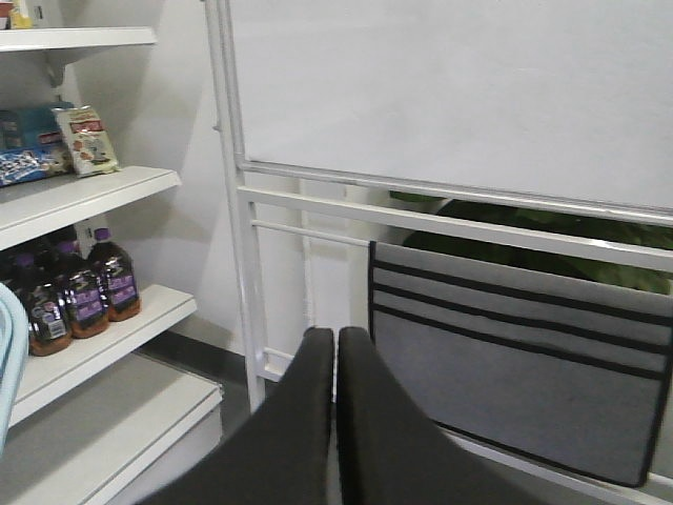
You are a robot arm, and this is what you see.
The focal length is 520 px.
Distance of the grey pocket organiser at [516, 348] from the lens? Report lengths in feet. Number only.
2.3
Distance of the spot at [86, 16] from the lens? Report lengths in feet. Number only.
4.5
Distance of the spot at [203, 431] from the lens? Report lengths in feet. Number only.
4.3
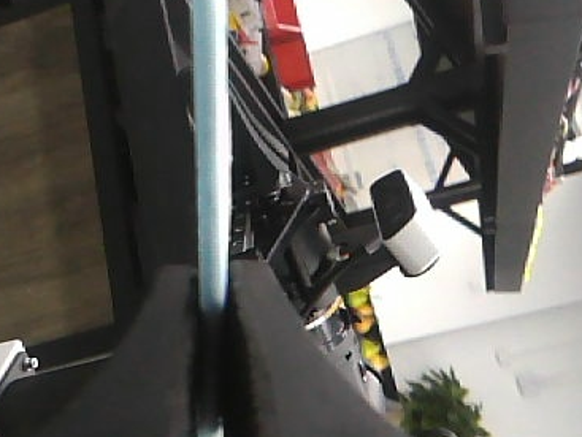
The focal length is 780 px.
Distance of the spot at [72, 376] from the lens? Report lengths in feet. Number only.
1.2
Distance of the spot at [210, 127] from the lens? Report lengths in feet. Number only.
0.3
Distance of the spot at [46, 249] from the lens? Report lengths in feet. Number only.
4.0
